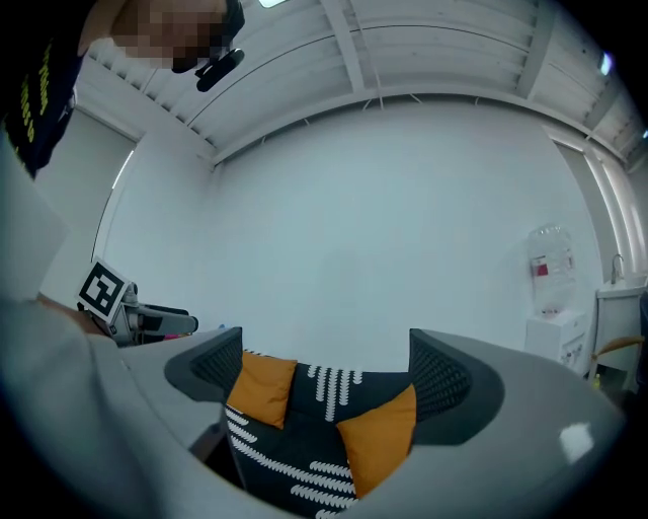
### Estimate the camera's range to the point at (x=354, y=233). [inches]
Approximately 35.3 inches.

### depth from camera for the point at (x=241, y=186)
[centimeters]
The point at (x=241, y=186) sits about 142.6 centimeters away.

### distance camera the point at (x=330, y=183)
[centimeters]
103.6 centimeters, roughly.

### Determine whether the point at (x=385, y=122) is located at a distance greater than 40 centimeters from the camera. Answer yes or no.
yes

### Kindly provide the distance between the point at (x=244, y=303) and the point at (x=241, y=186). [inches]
Close to 47.1 inches.

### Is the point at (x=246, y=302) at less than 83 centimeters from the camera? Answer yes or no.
no

